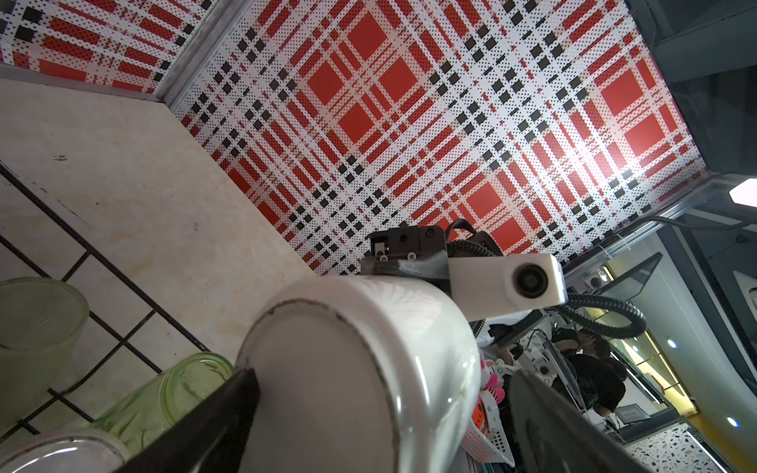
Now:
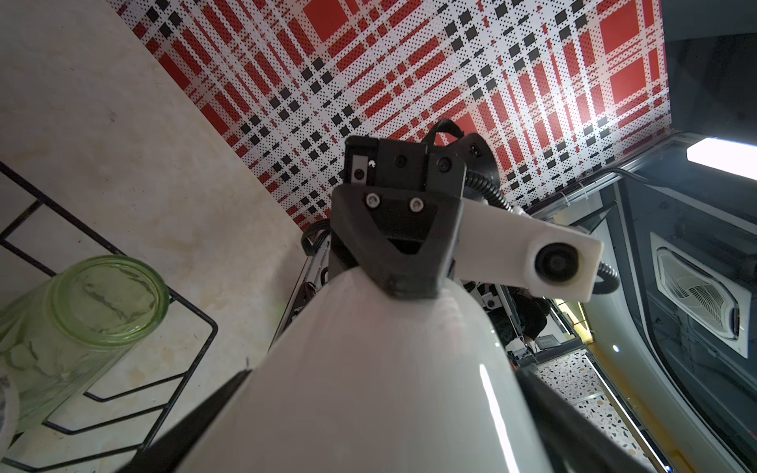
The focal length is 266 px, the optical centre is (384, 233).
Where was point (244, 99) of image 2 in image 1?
[292, 195]
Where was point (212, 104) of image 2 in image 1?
[267, 201]
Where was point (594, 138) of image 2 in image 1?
[622, 190]
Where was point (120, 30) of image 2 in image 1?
[203, 159]
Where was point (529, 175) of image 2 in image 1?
[560, 232]
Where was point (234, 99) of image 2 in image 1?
[284, 195]
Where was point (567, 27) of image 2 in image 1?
[569, 100]
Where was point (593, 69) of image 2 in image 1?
[604, 130]
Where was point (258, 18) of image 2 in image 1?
[303, 133]
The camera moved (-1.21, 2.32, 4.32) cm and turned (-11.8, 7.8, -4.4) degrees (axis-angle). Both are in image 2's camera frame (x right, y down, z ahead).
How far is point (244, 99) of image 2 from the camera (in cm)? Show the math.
Match in image 1: (292, 195)
Lens distortion: small, but non-square pixels can throw off triangulation
Depth ≈ 63.3 cm
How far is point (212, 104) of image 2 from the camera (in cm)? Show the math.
Match in image 1: (267, 201)
Lens distortion: small, but non-square pixels can throw off triangulation
Depth ≈ 63.7 cm
